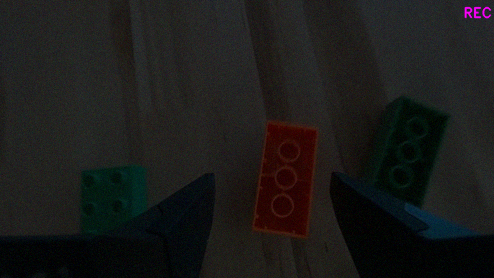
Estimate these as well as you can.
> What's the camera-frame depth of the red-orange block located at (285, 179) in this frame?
149 mm
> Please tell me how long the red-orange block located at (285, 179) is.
64 mm
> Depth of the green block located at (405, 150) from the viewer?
153 mm
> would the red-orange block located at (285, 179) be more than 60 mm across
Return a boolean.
false
